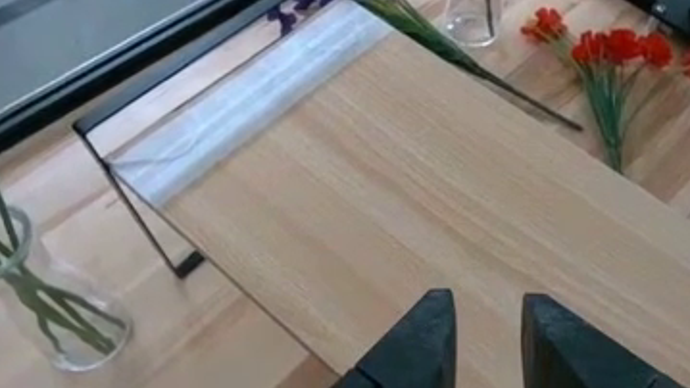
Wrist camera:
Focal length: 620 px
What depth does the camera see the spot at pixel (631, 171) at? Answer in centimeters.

The camera is 52.8 cm from the spot at pixel (631, 171).

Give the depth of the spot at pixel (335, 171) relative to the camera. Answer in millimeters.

366 mm from the camera.

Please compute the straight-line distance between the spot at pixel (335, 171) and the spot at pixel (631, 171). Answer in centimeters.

30.7 cm or so.

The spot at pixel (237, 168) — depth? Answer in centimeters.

37.1 cm.

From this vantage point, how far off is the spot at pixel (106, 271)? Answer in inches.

Approximately 20.0 in.

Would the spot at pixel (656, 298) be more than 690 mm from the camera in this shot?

No.

